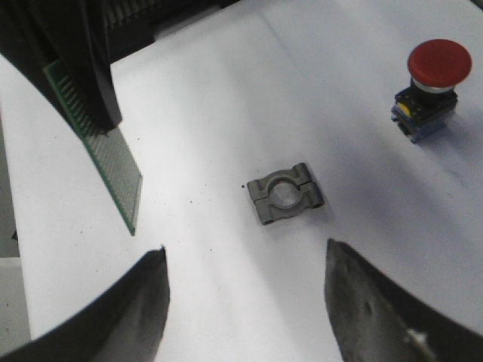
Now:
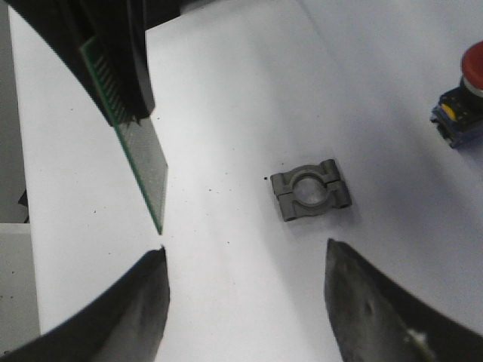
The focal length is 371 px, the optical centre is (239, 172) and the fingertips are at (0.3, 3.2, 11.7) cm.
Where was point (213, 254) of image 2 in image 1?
[198, 262]
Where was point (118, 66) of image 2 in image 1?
[83, 85]
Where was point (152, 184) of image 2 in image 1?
[124, 191]
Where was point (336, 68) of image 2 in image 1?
[302, 79]
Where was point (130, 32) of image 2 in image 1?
[89, 48]
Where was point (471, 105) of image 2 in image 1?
[423, 101]
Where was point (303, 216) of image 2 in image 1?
[280, 218]
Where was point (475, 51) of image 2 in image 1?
[418, 52]
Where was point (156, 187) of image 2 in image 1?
[128, 194]
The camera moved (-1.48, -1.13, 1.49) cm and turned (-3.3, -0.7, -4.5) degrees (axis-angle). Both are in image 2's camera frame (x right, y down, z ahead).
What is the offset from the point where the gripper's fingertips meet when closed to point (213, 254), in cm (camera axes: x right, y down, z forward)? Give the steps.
Same point in image 1: (198, 262)
Lens distortion: small
Corrected for the turn = (198, 262) rotated by (3.3, 0.7, 4.5) degrees = (197, 236)
Disparity in y = 236 − 254 = -18 px
Pixels from centre = 236 − 172 = 64 px
Depth = (focal length × move down − pixels from centre × move ahead) / disparity = (371 × (-1.13) − 64 × 1.49) / (-18) = (-419.23 − 95.36) / (-18) = -514.59 / (-18) = 28.6 cm
Right of the camera = (x − centre x) × depth / focal length = (213 − 239) × 28.6 / 371 = -2.0 cm
Down from the camera = (y − centre y) × depth / focal length = (254 − 172) × 28.6 / 371 = 6.3 cm
Offset = (right, down, depth) − fingertips = (-2.0, 6.3, 28.6) − (0.3, 3.2, 11.7) = (-2.3, 3.1, 16.9) cm
Would the fingertips close on that exact spot? no
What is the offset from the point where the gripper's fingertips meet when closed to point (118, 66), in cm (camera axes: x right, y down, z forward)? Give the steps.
Same point in image 1: (83, 85)
Lens distortion: small
Corrected for the turn = (83, 85) rotated by (3.3, 0.7, 4.5) degrees = (94, 51)
Disparity in x = 94 − 118 = -24 px
Pixels from centre = 94 − 239 = -145 px
Depth = (focal length × move right − pixels from centre × move ahead) / disparity = (371 × (-1.48) − (-145) × 1.49) / (-24) = (-549.08 − (-216.05)) / (-24) = -333.03 / (-24) = 13.9 cm
Right of the camera = (x − centre x) × depth / focal length = (118 − 239) × 13.9 / 371 = -4.5 cm
Down from the camera = (y − centre y) × depth / focal length = (66 − 172) × 13.9 / 371 = -4.0 cm
Offset = (right, down, depth) − fingertips = (-4.5, -4.0, 13.9) − (0.3, 3.2, 11.7) = (-4.8, -7.2, 2.2) cm
Would the fingertips close on that exact spot? no
